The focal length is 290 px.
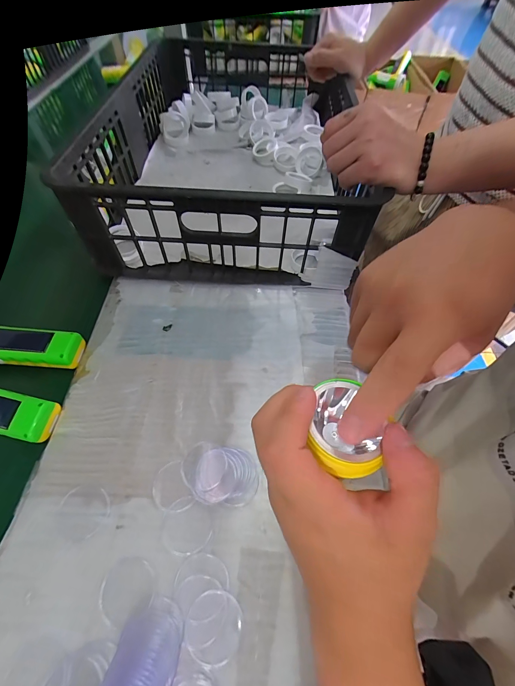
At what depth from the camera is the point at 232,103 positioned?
0.65m

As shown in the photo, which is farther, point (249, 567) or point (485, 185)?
point (485, 185)

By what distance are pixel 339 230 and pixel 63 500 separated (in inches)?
15.86

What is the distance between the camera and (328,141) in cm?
33.0

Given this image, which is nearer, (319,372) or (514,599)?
(514,599)

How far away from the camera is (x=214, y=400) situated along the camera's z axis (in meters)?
0.33

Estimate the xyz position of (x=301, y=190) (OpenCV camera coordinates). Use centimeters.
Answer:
(8.0, -27.9, 52.9)

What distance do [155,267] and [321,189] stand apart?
0.36 meters

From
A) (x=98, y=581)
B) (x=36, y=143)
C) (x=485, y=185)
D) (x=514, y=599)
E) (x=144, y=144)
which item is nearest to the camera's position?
(x=514, y=599)

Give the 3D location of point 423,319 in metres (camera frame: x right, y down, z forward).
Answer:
(0.080, -0.011, 0.140)

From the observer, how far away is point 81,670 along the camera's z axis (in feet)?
0.68

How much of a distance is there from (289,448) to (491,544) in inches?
7.54

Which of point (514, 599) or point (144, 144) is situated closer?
point (514, 599)

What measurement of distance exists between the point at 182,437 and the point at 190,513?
7.1 centimetres

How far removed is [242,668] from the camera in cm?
21.3

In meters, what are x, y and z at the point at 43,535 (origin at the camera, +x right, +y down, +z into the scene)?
(-0.184, 0.166, 0.249)

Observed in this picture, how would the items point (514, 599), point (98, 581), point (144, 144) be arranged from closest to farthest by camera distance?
1. point (514, 599)
2. point (98, 581)
3. point (144, 144)

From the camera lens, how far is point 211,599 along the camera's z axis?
0.23 metres

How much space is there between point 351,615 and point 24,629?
24.9 cm

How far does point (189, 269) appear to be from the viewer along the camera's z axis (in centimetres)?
41.7

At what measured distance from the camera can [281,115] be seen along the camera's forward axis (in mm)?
656

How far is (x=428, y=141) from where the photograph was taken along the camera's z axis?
312 millimetres

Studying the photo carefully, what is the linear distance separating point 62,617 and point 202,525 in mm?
118
